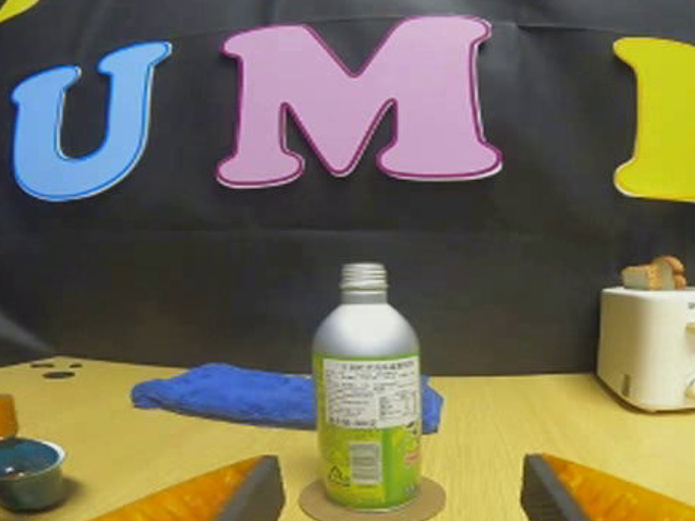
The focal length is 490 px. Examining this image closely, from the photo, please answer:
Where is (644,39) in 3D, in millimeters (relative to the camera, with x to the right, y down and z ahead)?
(405, -369, 514)

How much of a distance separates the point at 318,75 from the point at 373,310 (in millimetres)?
463

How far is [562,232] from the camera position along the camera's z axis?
58.4 cm

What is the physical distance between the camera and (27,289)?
686mm

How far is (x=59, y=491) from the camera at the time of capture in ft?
0.857

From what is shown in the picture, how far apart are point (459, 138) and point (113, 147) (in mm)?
495

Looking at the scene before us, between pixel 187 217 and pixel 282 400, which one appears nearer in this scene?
pixel 282 400

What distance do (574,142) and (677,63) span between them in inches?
8.92

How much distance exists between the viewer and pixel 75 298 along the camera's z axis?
705mm

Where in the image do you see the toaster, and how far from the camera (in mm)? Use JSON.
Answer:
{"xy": [668, 346], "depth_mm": 400}

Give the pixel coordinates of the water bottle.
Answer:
[367,409]

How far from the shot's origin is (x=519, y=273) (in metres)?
0.604

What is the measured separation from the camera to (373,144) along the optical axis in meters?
0.606

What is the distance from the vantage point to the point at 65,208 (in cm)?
66.5

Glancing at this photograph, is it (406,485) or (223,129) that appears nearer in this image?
(406,485)

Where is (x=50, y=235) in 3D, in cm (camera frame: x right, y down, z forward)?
(-48.5, -5.4, 66.9)

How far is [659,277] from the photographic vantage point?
462mm

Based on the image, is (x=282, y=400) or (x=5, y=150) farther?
(x=5, y=150)

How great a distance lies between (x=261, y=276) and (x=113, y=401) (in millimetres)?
283
